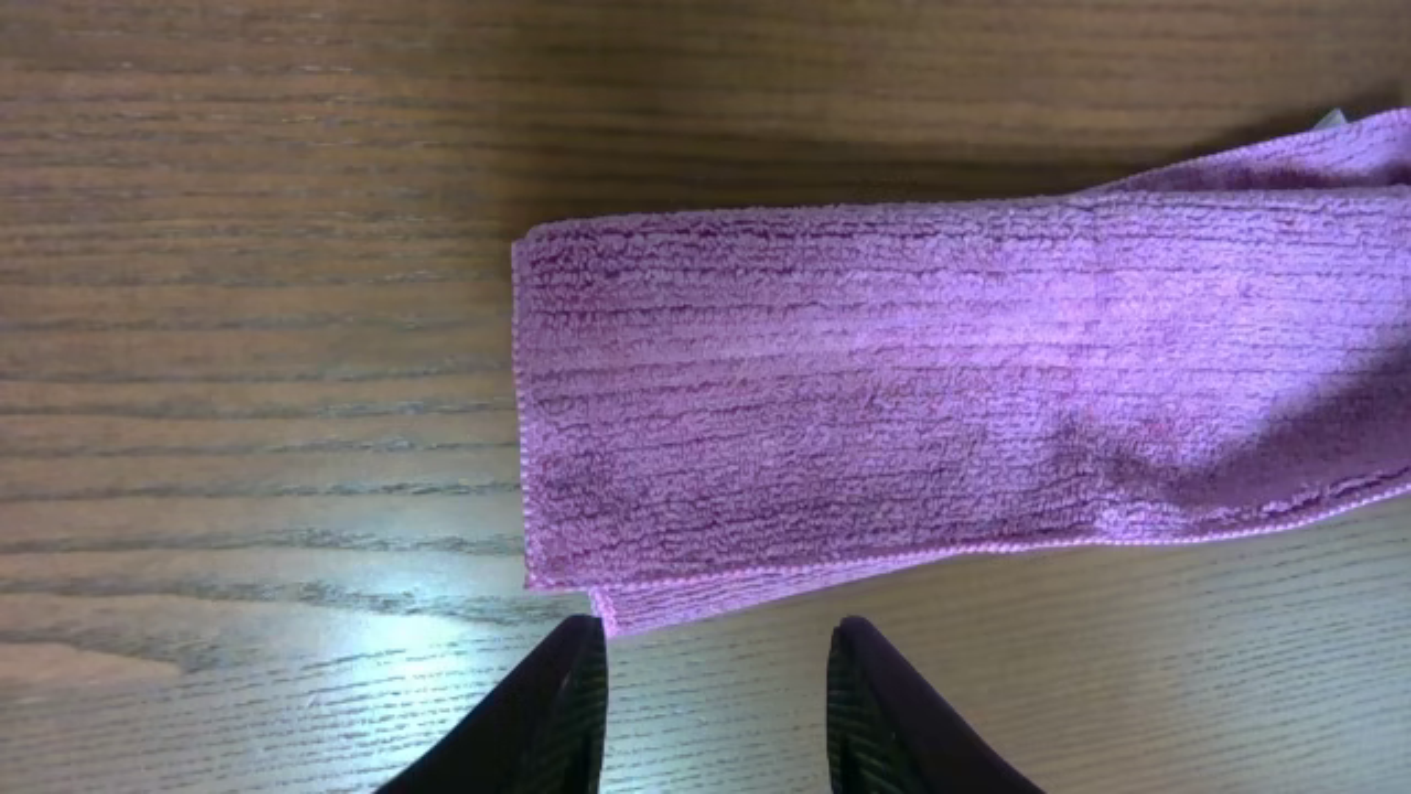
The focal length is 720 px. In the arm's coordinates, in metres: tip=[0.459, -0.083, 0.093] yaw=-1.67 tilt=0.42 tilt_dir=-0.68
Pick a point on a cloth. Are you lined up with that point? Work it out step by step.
Cloth: pixel (849, 393)
Going straight down, the gripper lands at: (623, 493)
Offset right in the image ≈ 0.060 m
Offset up in the image ≈ 0.024 m
Image right, in the arm's axes = (cos(yaw), sin(yaw)) = (cos(-1.67), sin(-1.67)) = (-0.099, -0.995)
Image up, in the arm's axes = (-sin(yaw), cos(yaw)) = (0.995, -0.099)
Move = offset right × image right + offset up × image up = 0.060 × (-0.099, -0.995) + 0.024 × (0.995, -0.099) = (0.018, -0.062) m
Goal = tip + move = (0.459, -0.083) + (0.018, -0.062) = (0.477, -0.145) m
Length of the move = √(0.018² + (-0.062)²) = 0.065 m
Lined up (within 0.02 m)? 0.065 ≥ 0.02, so no
